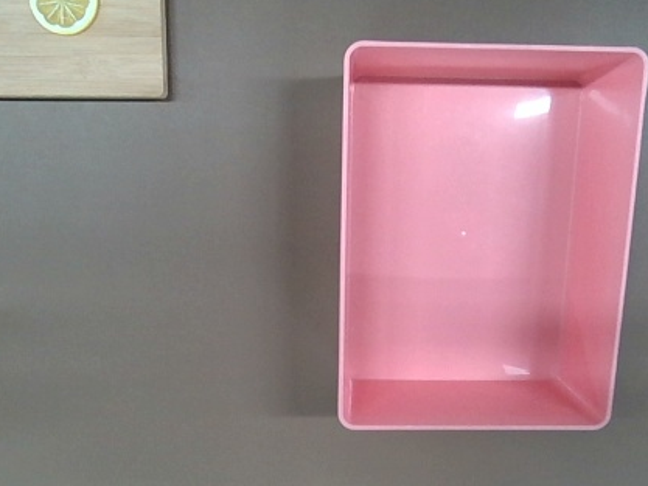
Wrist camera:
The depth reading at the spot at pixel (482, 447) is 0.61 m.
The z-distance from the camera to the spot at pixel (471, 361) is 0.60 m.
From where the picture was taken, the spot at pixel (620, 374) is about 0.61 m away.
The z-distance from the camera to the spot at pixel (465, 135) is 0.58 m.
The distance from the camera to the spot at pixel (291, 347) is 0.60 m.
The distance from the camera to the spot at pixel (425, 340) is 0.60 m.
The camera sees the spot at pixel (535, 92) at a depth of 0.57 m.
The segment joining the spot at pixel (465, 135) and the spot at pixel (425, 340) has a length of 0.20 m.
